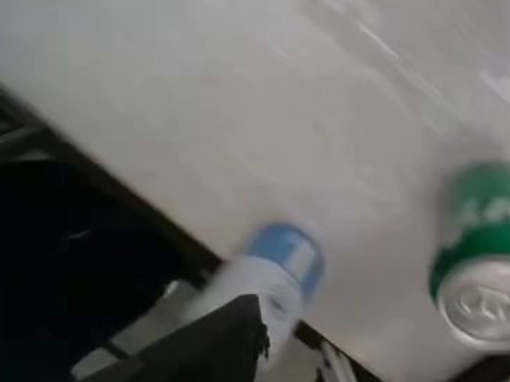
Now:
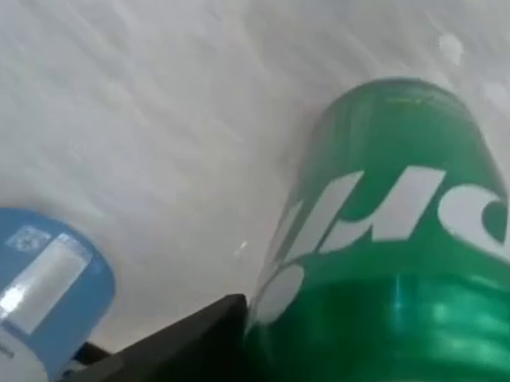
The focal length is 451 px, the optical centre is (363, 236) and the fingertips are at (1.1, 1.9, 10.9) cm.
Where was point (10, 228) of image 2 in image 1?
[283, 233]
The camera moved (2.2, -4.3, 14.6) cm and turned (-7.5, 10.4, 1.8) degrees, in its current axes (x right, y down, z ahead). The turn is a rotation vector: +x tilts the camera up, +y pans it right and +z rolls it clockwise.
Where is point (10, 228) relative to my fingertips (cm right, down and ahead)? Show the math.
Match in image 1: (283, 233)
Lens distortion: small
Without the rotation = (283, 233) rotated by (7.5, -10.4, -1.8) degrees = (192, 176)
Parallax in x = 192 - 10 = 182 px
Pixels from centre = 192 - 363 = -171 px
Depth = (focal length × move right - pixels from centre × move ahead) / parallax = (451 × 2.2 - (-171) × 14.6) / 182 = (992.2 - (-2496.6)) / 182 = 3488.8 / 182 = 19.2 cm
Right of the camera ≈ -15.3 cm
Down from the camera ≈ -0.3 cm
Offset = (right, down, depth) - fingertips = (-15.3, -0.3, 19.2) - (1.1, 1.9, 10.9) = (-16.4, -2.2, 8.3) cm
Is that point where the fingertips would close? no
